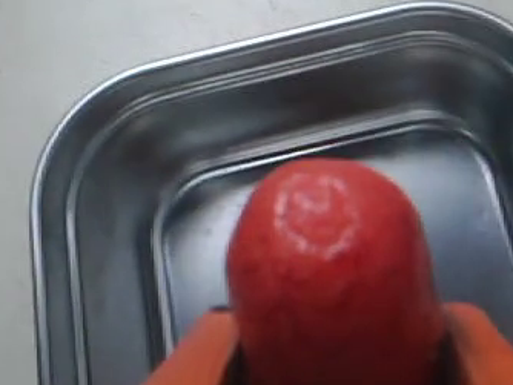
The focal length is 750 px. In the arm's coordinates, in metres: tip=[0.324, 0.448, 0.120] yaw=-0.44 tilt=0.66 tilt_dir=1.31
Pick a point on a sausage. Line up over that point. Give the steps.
Sausage: pixel (327, 284)
Going straight down, the gripper lands at: (391, 373)
Error right in the picture ≈ 0.003 m
Error up in the picture ≈ 0.007 m
Picture right, in the arm's axes = (cos(yaw), sin(yaw)) = (cos(-0.44), sin(-0.44)) = (0.905, -0.426)
Picture up, in the arm's axes = (-sin(yaw), cos(yaw)) = (0.426, 0.905)
Move = error right * picture right + error up * picture up = 0.003 * (0.905, -0.426) + 0.007 * (0.426, 0.905) = (0.006, 0.005) m
Target = tip + move = (0.324, 0.448) + (0.006, 0.005) = (0.330, 0.453) m
Length of the move = sqrt(0.006^2 + 0.005^2) = 0.008 m
Lined up to begin with (within 0.02 m)? 0.008 < 0.02, so yes
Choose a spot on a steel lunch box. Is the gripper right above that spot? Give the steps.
Steel lunch box: pixel (105, 209)
Going straight down, the gripper lands at: (391, 373)
Error right in the picture ≈ -0.084 m
Error up in the picture ≈ 0.047 m
Picture right, in the arm's axes = (cos(yaw), sin(yaw)) = (cos(-0.44), sin(-0.44)) = (0.905, -0.426)
Picture up, in the arm's axes = (-sin(yaw), cos(yaw)) = (0.426, 0.905)
Move = error right * picture right + error up * picture up = -0.084 * (0.905, -0.426) + 0.047 * (0.426, 0.905) = (-0.056, 0.078) m
Target = tip + move = (0.324, 0.448) + (-0.056, 0.078) = (0.268, 0.526) m
Length of the move = sqrt((-0.056)^2 + 0.078^2) = 0.096 m
Lined up (within 0.02 m)? 0.096 >= 0.02, so no
